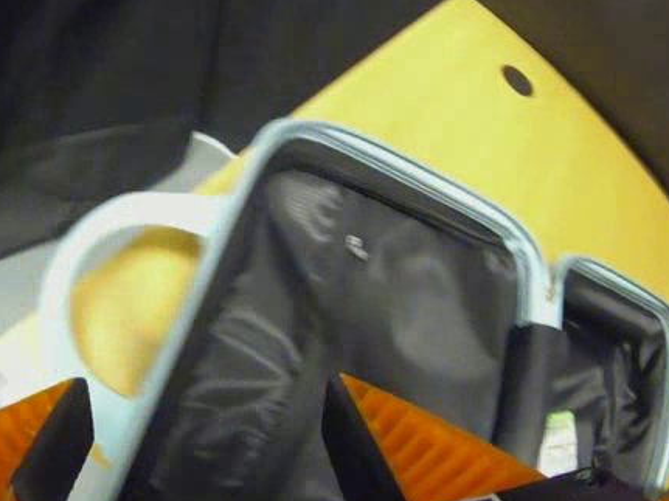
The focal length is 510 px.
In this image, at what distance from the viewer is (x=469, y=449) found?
0.110 m

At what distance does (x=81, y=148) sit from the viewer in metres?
0.808

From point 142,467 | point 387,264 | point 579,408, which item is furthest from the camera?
point 579,408

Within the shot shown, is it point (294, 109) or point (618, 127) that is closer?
point (618, 127)

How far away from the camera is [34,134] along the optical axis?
0.698 m

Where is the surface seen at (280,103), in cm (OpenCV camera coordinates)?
(-10.7, -35.1, 99.7)

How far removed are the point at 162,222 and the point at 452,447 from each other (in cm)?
18.8

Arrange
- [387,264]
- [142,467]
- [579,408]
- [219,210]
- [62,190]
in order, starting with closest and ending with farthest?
[142,467]
[219,210]
[387,264]
[579,408]
[62,190]

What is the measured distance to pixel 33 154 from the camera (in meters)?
0.732

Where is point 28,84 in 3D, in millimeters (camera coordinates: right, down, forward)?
(-448, -277, 596)

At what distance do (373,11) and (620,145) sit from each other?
472 mm

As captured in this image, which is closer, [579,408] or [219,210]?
[219,210]

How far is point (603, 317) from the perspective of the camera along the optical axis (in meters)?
0.414

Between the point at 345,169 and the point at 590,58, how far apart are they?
0.542m

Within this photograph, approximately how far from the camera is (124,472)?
0.178m

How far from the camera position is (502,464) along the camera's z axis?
0.334ft

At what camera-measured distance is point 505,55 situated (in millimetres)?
611

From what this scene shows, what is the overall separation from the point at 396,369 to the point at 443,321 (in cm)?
5.0

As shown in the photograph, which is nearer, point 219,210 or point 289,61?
point 219,210

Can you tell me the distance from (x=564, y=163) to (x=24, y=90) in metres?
0.761

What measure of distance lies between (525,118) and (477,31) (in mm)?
167

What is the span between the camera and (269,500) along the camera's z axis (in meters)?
0.222

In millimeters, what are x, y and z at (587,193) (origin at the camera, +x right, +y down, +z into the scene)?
(317, -67, 557)
